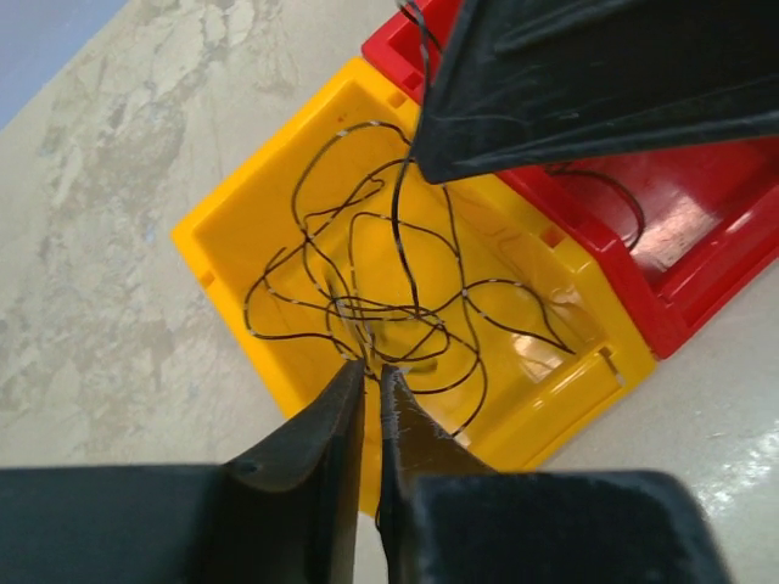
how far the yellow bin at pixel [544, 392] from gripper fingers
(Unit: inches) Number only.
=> 3.0
